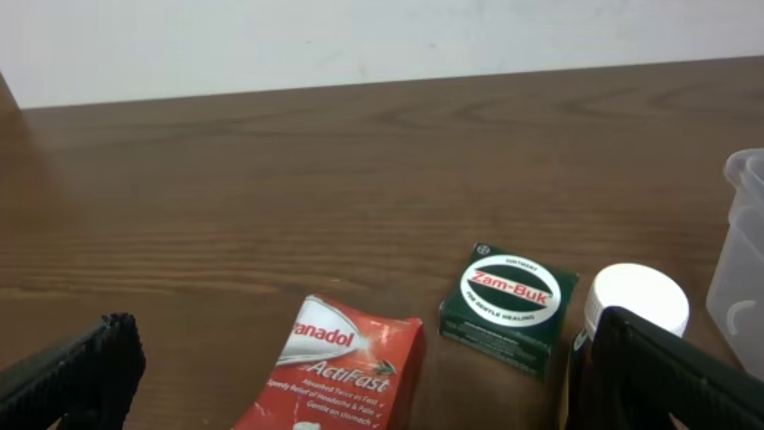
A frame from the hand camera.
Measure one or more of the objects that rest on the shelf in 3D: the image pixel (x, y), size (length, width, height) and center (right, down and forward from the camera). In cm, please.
- small green box: [508, 307]; [6.1, 5.9, 2.7]; [7.4, 5.5, 29.1] cm

